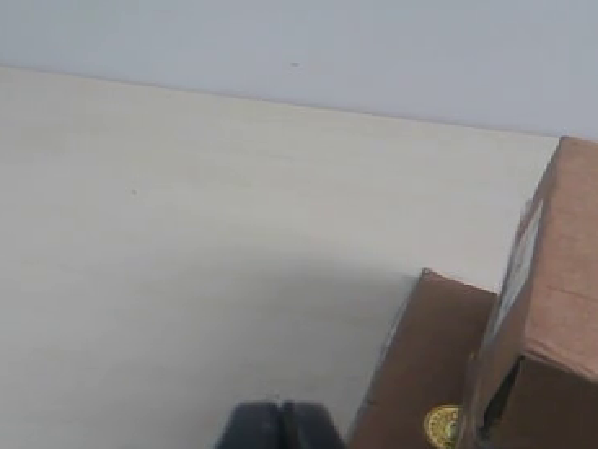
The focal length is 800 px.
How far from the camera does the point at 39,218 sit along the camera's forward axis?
1.636ft

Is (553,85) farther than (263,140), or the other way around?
(553,85)

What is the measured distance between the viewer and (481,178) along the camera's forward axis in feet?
2.01

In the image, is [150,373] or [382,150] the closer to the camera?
[150,373]

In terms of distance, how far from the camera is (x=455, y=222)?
552 mm

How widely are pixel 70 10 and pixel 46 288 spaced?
309mm

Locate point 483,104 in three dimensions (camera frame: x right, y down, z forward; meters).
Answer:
(0.155, -0.101, 0.686)

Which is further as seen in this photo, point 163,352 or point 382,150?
point 382,150

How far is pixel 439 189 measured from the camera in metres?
0.59

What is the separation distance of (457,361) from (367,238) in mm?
127

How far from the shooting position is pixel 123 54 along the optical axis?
2.233ft

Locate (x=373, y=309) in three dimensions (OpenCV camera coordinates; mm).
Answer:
(43, 49, 457)

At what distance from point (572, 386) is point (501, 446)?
0.04m

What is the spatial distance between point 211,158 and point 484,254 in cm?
20.9

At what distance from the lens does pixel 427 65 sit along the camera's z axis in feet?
2.20

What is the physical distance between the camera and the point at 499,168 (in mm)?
629

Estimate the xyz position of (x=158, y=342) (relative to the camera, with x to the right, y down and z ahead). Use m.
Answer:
(-0.073, 0.062, 0.414)

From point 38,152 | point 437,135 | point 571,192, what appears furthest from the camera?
point 437,135

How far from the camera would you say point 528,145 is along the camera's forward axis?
26.39 inches

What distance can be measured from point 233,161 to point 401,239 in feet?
0.47

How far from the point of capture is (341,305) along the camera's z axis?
0.46 meters

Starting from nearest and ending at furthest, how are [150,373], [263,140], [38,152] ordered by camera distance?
[150,373] < [38,152] < [263,140]

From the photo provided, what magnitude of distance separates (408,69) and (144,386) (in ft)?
1.28
